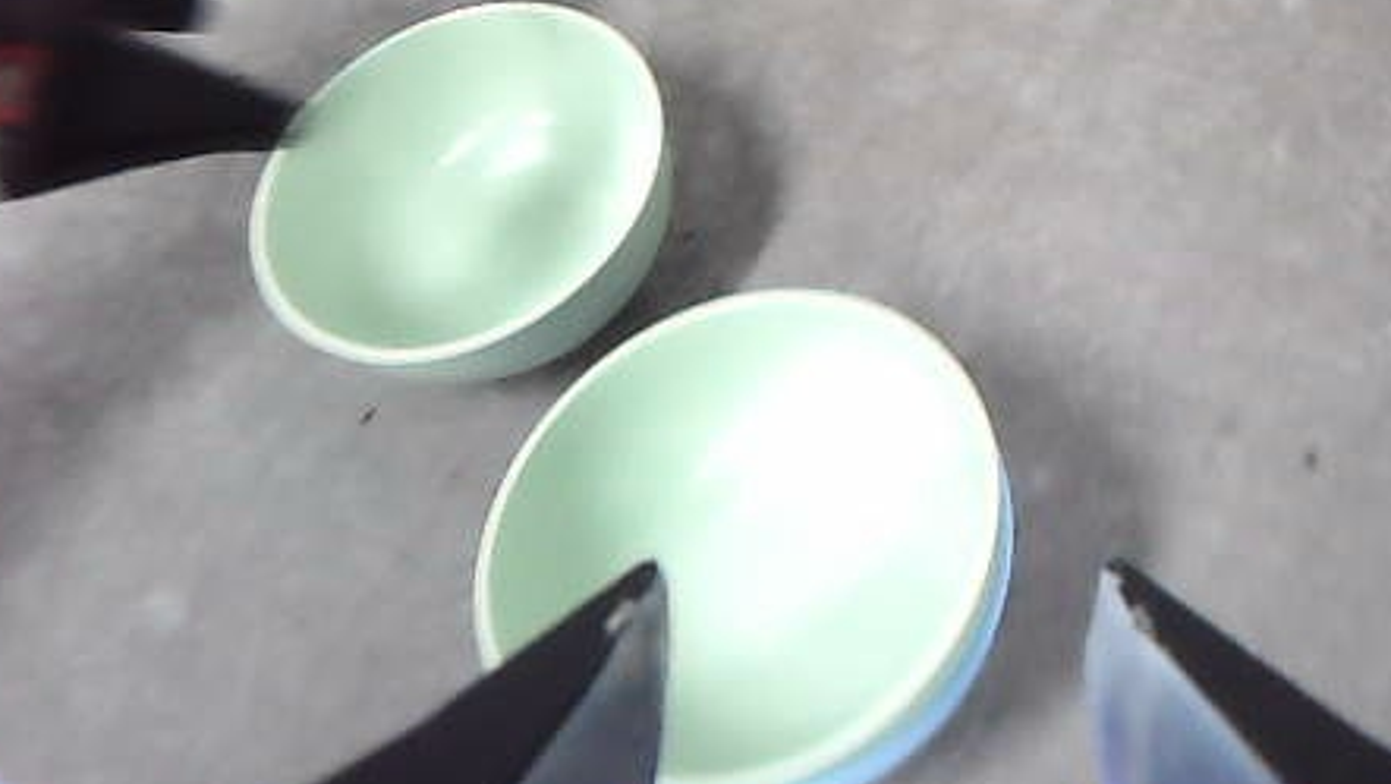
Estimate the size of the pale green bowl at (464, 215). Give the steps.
Real size ≈ 13.3 cm
Edge pixels: (259, 190), (668, 190)
Apparent size = 668 − 259 = 409 px
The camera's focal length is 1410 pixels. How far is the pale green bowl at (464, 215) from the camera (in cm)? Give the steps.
Depth = focal length × real size ÷ apparent size = 1410 × 13.3 ÷ 409 = 45.9 cm
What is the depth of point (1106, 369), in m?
0.426
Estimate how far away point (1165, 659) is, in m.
0.109
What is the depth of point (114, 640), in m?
0.454
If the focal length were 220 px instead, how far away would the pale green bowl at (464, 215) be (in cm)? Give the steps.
Depth = focal length × real size ÷ apparent size = 220 × 13.3 ÷ 409 = 7.2 cm
